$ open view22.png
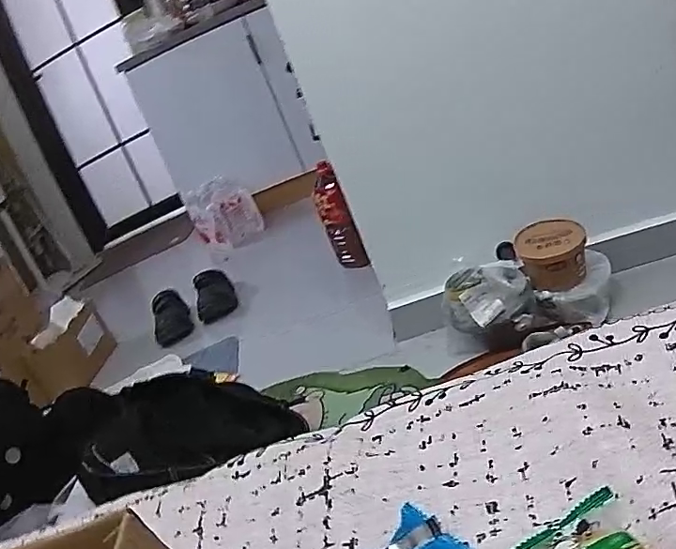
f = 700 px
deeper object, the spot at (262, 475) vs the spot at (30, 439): The spot at (30, 439).
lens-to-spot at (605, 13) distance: 3.9 feet.
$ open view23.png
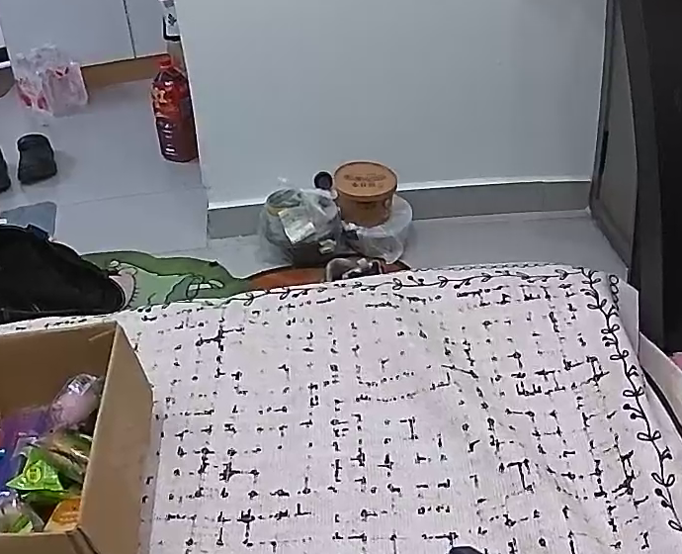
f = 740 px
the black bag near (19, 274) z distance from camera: 4.3 feet.
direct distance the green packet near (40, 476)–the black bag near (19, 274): 3.1 feet.
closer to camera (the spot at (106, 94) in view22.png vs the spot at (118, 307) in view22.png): The spot at (118, 307) in view22.png.
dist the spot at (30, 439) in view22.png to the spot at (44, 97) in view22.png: 6.9 feet.
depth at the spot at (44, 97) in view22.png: 9.9 feet.
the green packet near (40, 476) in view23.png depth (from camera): 1.5 feet.
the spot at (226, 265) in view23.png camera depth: 5.3 feet.
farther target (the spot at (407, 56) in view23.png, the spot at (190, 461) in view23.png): The spot at (407, 56) in view23.png.
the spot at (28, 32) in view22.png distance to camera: 9.5 feet.
